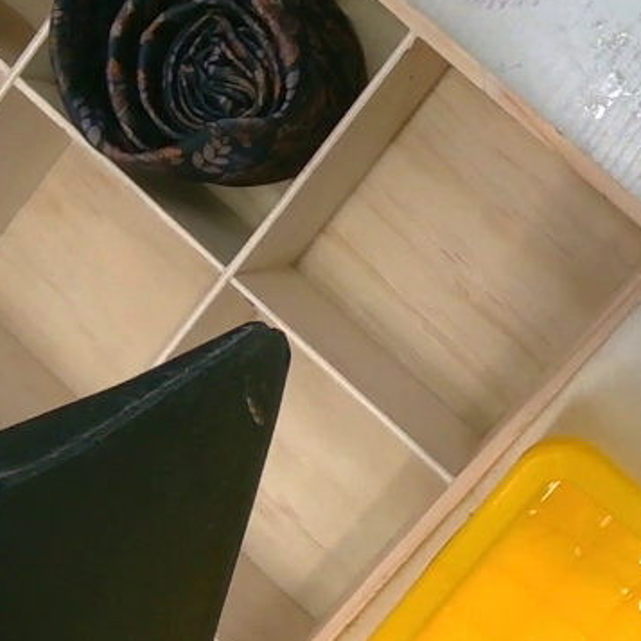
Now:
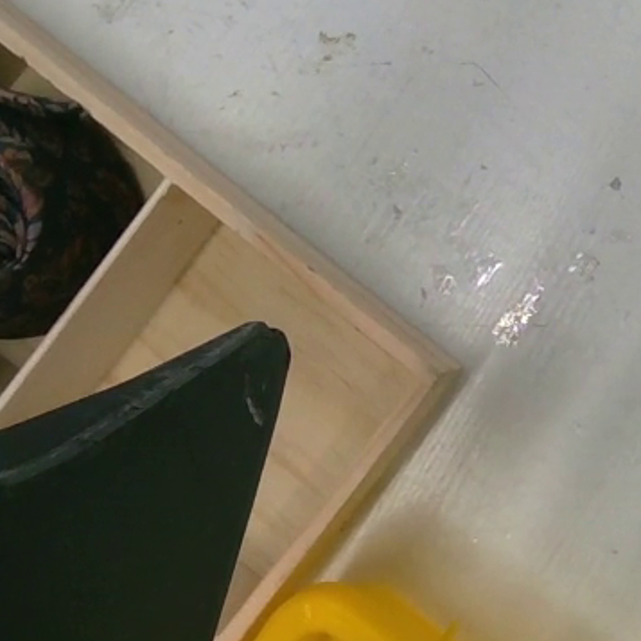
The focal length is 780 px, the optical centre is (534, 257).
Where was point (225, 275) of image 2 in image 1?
[442, 134]
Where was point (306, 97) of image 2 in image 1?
out of view
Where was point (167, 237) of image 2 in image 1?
[398, 93]
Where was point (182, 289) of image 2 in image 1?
[399, 148]
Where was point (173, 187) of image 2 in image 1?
[418, 41]
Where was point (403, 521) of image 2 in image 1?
[609, 384]
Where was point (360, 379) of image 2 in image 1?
[575, 246]
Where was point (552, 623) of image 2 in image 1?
out of view
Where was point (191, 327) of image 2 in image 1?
[407, 185]
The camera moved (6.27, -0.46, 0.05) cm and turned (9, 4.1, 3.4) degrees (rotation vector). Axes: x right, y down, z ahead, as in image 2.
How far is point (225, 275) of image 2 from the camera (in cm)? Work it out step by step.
Match in image 1: (442, 134)
Lens distortion: small
With the camera's turn undone = (442, 134) rotated by (-9, -4.1, -3.4) degrees = (383, 264)
Parallax in x = 383 - 225 = 158 px
Pixels from centre = 383 - 534 = -151 px
Depth = (focal length · move right - pixels from centre · move ahead) / parallax = (780 · 6.27 - (-151) · 0.05) / 158 = (4890.6 - (-7.55)) / 158 = 4898.15 / 158 = 31.0 cm
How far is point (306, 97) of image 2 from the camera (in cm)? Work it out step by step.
Match in image 1: out of view, so can't triangulate
Estimated depth ≈ 31.6 cm
